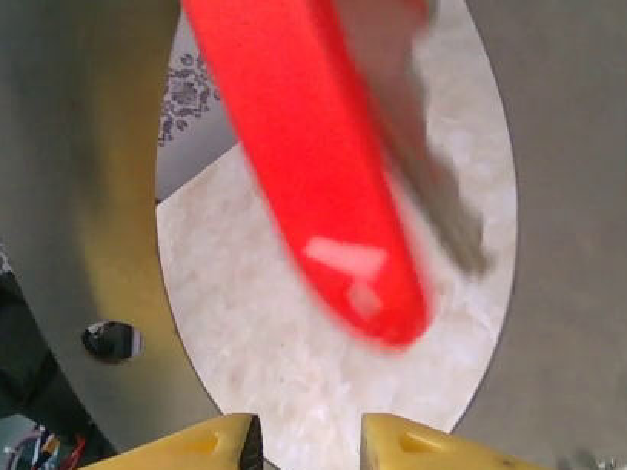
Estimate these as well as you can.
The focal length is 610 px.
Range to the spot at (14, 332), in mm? 445 mm
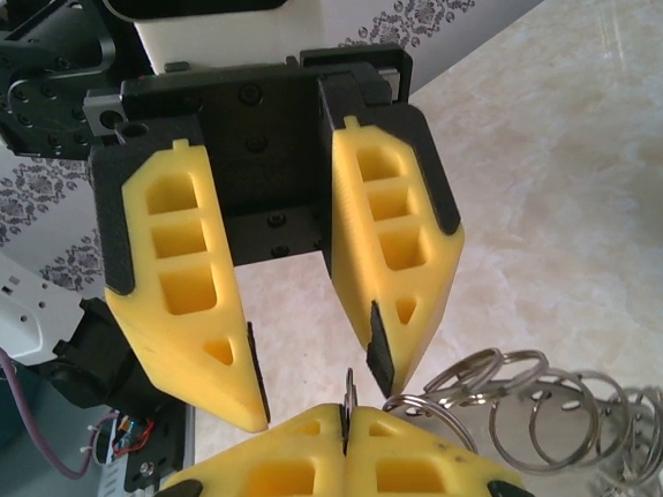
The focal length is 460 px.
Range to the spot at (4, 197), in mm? 673 mm
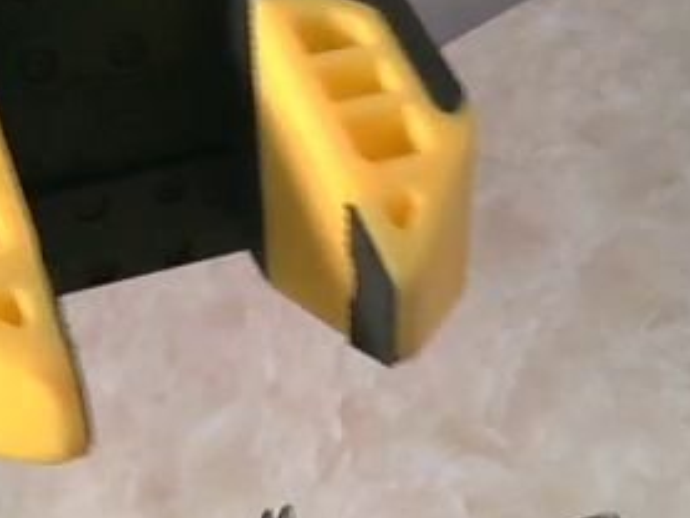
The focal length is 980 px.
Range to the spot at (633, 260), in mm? 524 mm
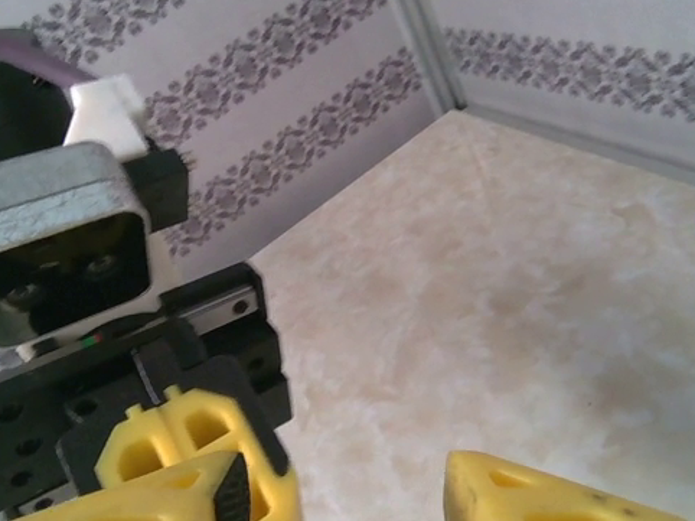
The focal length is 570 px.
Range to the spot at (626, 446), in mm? 383 mm
